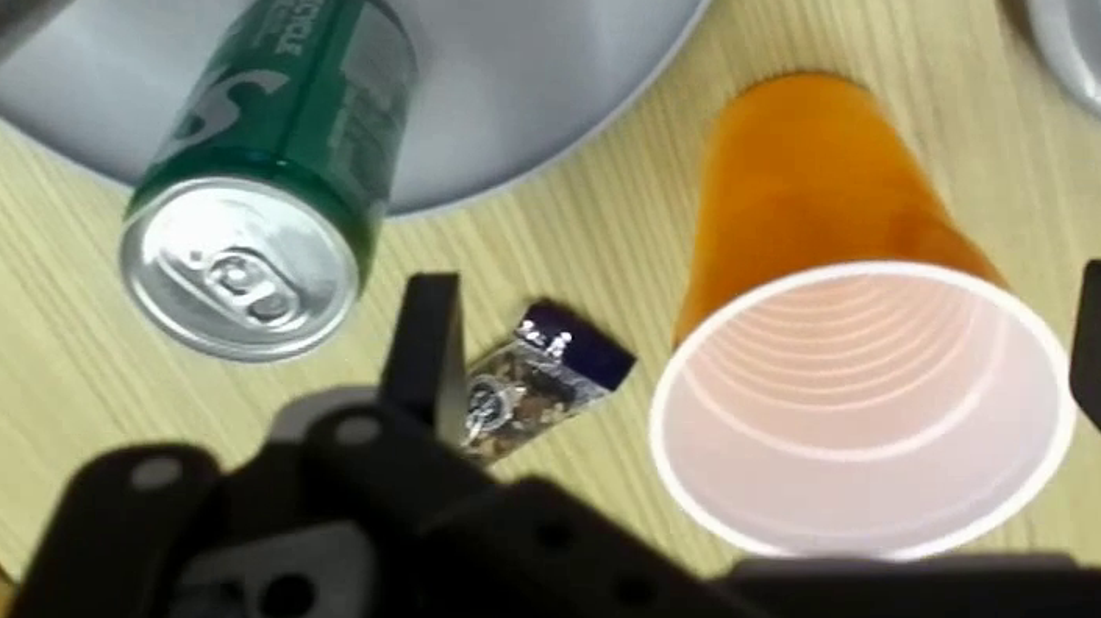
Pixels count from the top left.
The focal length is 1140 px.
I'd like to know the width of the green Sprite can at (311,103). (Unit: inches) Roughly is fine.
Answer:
2 in
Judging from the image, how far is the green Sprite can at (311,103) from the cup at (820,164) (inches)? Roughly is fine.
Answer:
5 in
